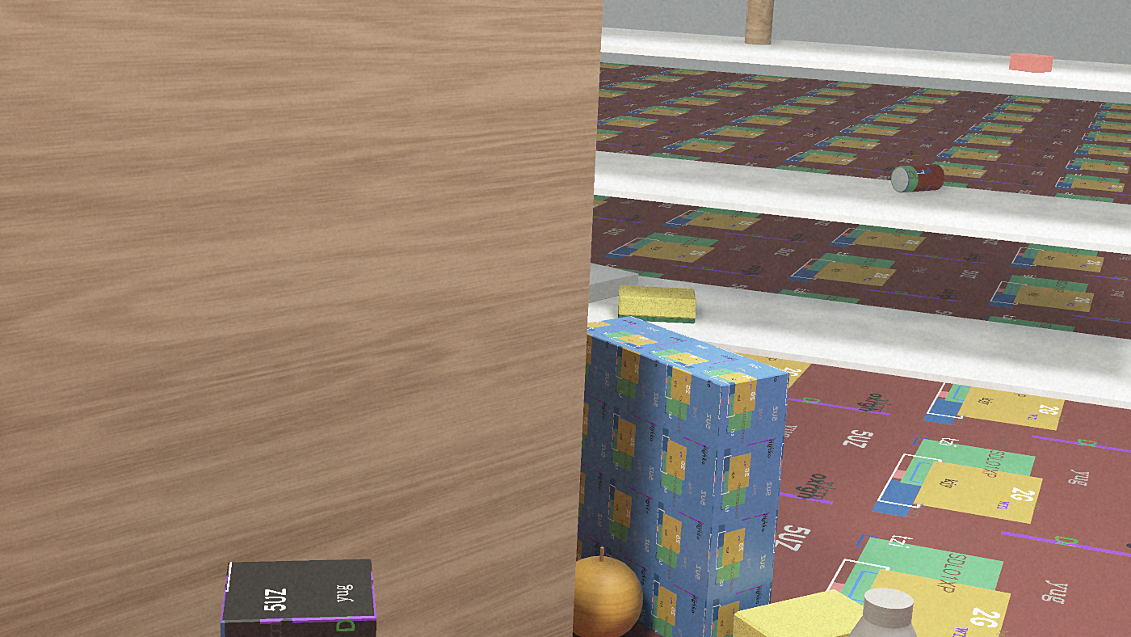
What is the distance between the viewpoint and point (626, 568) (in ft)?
3.551

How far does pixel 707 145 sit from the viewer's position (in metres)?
3.548

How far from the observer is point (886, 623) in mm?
936

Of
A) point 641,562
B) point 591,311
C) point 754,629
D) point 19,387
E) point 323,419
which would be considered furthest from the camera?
point 591,311

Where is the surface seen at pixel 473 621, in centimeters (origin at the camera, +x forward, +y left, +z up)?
(95.4, 5.8, -18.8)

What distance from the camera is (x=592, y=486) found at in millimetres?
1143

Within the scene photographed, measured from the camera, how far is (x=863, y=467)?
4.800 ft

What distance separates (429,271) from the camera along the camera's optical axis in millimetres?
867

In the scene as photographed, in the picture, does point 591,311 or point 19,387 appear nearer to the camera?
point 19,387

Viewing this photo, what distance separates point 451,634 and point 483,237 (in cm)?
24.8

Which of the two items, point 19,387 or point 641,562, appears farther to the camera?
point 641,562

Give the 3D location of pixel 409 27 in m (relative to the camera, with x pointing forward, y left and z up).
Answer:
(0.820, 0.083, 0.156)

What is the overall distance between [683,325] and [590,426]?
2.619ft

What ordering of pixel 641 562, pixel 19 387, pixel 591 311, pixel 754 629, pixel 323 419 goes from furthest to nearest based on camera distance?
pixel 591 311 → pixel 641 562 → pixel 754 629 → pixel 323 419 → pixel 19 387

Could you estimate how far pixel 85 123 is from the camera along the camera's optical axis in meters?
0.695

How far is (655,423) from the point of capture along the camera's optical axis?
1074mm

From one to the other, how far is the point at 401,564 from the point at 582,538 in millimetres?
286

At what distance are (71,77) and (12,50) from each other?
3.0 cm

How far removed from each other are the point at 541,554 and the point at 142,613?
0.293 metres

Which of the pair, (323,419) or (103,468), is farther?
(323,419)

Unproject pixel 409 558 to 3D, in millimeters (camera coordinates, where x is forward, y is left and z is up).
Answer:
(902, 92, -142)

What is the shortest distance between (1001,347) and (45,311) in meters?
1.415

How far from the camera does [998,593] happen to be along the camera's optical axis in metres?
1.195
